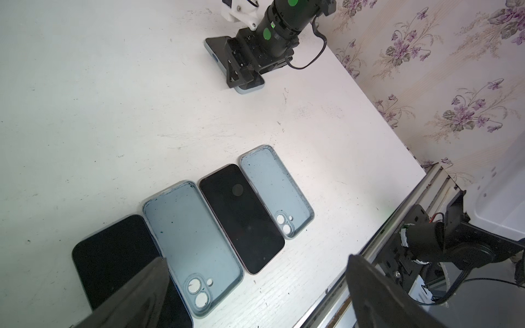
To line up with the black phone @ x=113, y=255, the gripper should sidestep left.
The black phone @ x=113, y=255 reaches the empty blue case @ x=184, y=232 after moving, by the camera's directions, 6.4 centimetres to the right, 1.1 centimetres up and 3.8 centimetres forward.
